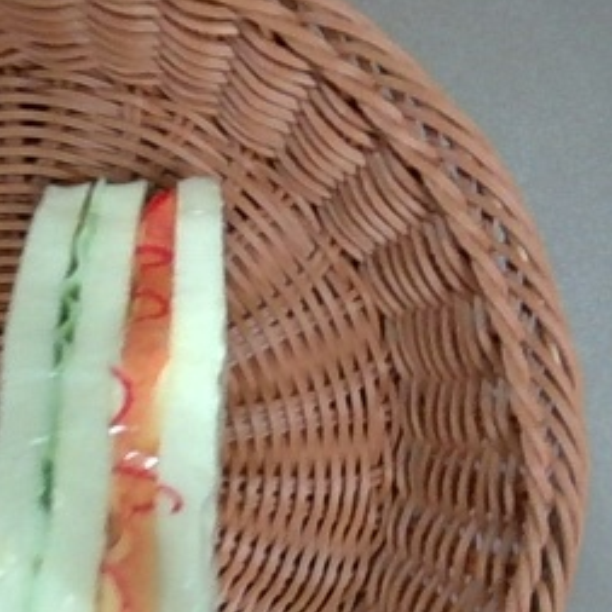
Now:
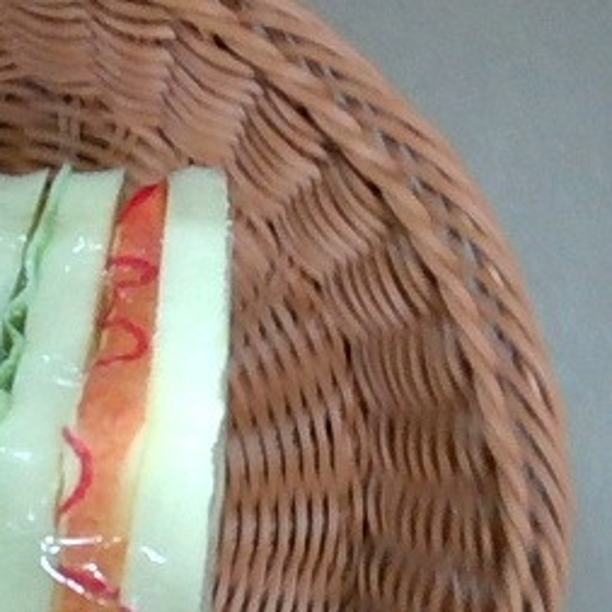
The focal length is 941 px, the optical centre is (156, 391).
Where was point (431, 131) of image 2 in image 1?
[469, 123]
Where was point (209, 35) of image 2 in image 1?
[269, 32]
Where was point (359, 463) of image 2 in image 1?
[390, 428]
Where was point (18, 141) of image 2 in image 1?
[84, 126]
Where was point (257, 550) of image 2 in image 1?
[294, 509]
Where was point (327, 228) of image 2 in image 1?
[368, 210]
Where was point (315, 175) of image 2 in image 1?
[360, 161]
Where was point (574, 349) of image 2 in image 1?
[591, 328]
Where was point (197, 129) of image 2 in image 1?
[251, 118]
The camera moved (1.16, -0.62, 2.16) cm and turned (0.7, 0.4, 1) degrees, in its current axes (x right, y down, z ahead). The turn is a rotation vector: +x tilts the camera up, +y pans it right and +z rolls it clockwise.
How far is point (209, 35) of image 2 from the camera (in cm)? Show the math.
Same point in image 1: (269, 32)
Lens distortion: small
Corrected for the turn = (269, 32) rotated by (-0.7, -0.4, -1) degrees = (256, 44)
Disparity in x = 256 − 209 = 47 px
Pixels from centre = 256 − 156 = 100 px
Depth = (focal length × move right − pixels from centre × move ahead) / disparity = (941 × 1.16 − 100 × 2.16) / 47 = (1091.56 − 216) / 47 = 875.56 / 47 = 18.6 cm
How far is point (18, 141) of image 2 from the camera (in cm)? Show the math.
Same point in image 1: (84, 126)
Lens distortion: small
Corrected for the turn = (84, 126) rotated by (-0.7, -0.4, -1) degrees = (73, 140)
Disparity in x = 73 − 18 = 55 px
Pixels from centre = 73 − 156 = -83 px
Depth = (focal length × move right − pixels from centre × move ahead) / disparity = (941 × 1.16 − (-83) × 2.16) / 55 = (1091.56 − (-179.28)) / 55 = 1270.84 / 55 = 23.1 cm
